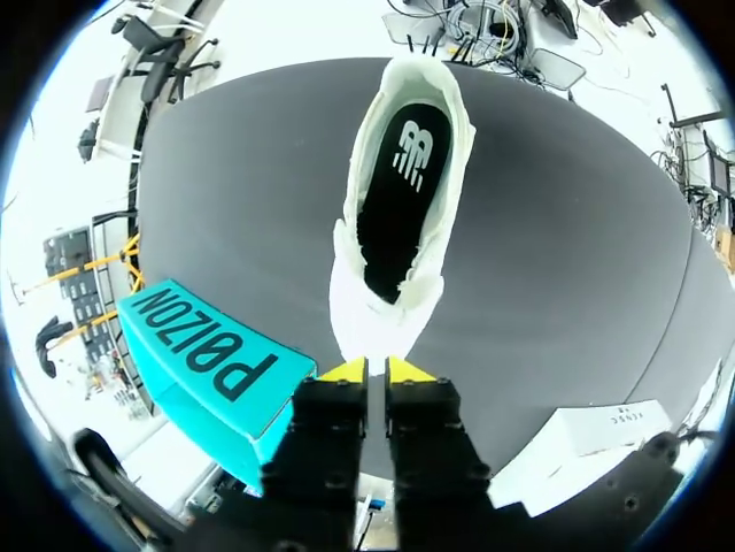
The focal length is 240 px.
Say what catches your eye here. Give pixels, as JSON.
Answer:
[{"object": "tongue", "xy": [374, 329]}, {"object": "dark insole", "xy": [402, 194]}]

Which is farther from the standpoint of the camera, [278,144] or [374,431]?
[374,431]

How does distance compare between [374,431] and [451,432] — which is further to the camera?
[374,431]

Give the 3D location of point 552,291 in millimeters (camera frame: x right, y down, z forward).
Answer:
(203, 24, 218)

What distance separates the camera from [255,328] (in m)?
0.344

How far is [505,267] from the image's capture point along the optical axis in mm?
228

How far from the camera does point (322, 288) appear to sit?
0.291 m

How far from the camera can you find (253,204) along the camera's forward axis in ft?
0.958

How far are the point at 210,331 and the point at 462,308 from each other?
0.358m

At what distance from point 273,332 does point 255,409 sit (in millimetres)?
137

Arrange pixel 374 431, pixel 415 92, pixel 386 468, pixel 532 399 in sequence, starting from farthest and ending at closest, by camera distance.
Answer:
pixel 386 468
pixel 374 431
pixel 532 399
pixel 415 92

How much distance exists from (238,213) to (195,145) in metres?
0.188

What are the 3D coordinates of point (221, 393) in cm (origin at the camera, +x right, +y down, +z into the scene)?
(-17.7, 14.3, 21.4)

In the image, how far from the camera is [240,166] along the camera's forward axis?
28.5cm

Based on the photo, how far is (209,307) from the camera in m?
0.359

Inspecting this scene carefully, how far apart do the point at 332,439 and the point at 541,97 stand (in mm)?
334

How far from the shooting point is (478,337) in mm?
254

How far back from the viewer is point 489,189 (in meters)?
0.214
